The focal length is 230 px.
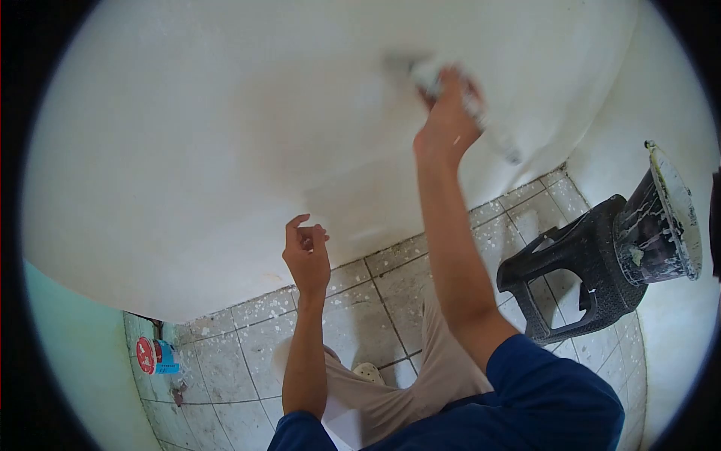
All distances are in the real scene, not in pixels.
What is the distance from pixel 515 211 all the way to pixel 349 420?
0.952 metres

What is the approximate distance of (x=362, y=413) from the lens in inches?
12.24

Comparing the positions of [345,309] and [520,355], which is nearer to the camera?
[520,355]

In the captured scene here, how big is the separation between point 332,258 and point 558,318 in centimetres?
93.0

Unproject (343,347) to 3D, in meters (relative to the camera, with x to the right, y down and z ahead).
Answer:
(-0.113, 0.421, 0.700)

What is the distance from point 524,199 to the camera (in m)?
0.890

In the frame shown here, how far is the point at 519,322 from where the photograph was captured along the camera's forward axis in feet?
2.208

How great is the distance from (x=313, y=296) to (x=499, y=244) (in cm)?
75.4

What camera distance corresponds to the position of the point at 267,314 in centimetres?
77.1

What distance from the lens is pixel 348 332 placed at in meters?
0.726

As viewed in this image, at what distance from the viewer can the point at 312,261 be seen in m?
0.338

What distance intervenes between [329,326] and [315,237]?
20.49 inches

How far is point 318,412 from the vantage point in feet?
0.926

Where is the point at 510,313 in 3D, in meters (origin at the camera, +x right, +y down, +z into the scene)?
(0.489, 0.331, 0.695)

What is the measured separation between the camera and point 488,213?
34.67 inches

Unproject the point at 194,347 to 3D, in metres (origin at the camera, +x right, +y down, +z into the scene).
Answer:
(-0.839, 0.571, 0.692)

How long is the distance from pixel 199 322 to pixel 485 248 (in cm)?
127.8

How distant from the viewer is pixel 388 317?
0.742 meters

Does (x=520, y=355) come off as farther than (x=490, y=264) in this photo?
No

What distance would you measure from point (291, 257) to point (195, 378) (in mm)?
1011
